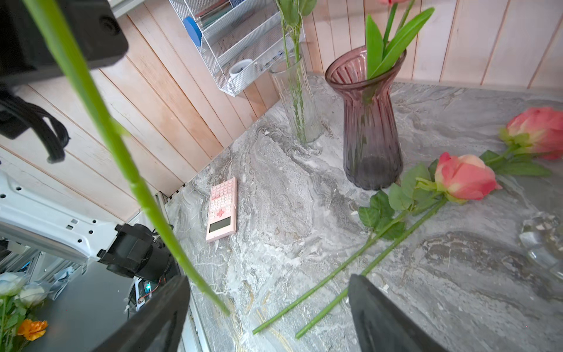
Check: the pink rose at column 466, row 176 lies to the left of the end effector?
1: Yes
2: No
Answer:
2: No
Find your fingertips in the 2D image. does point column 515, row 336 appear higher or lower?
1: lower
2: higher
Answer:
1: lower
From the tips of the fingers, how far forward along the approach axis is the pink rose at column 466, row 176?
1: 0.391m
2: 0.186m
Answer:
2: 0.186m
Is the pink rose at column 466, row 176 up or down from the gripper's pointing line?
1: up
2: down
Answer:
2: down
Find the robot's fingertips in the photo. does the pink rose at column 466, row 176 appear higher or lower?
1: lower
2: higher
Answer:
2: higher
